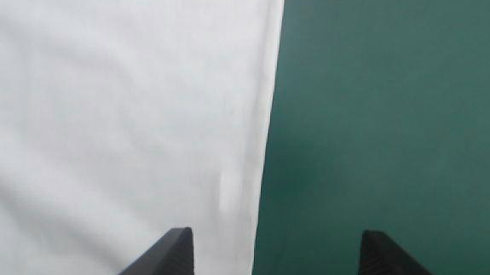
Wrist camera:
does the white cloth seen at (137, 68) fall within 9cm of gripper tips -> No
